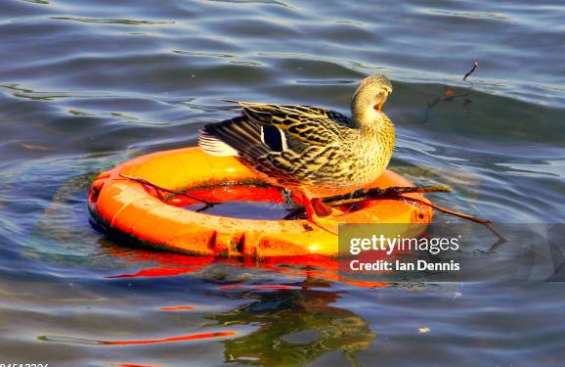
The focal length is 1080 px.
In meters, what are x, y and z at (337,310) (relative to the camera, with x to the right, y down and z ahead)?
(0.32, 0.74, 6.28)

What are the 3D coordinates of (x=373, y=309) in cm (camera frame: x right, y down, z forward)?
(53, 74, 631)

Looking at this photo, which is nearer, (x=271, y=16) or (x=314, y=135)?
(x=314, y=135)

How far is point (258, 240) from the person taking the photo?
6659 mm

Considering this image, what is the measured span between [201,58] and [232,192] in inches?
136

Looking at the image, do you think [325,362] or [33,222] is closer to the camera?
[325,362]

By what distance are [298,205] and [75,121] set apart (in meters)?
2.68

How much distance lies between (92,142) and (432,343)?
14.0 feet

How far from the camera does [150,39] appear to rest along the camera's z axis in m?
11.7

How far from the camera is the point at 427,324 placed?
614cm

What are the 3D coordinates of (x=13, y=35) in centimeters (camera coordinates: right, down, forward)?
(-288, -158, 1157)

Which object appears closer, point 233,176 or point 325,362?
point 325,362

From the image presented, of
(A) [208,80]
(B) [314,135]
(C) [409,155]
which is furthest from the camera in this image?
(A) [208,80]

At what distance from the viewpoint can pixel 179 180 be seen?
7.72m

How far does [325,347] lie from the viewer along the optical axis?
19.1 ft

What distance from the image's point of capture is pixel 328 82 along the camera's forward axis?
1077cm

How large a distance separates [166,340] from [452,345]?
1.55 metres

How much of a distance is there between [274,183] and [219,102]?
9.92 feet

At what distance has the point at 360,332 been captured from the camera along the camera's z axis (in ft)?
19.8

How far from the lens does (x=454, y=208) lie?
7.87m

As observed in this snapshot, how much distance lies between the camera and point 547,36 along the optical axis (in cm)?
1198

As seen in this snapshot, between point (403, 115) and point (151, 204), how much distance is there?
382cm

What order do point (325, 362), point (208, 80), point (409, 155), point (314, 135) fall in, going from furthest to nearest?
point (208, 80), point (409, 155), point (314, 135), point (325, 362)
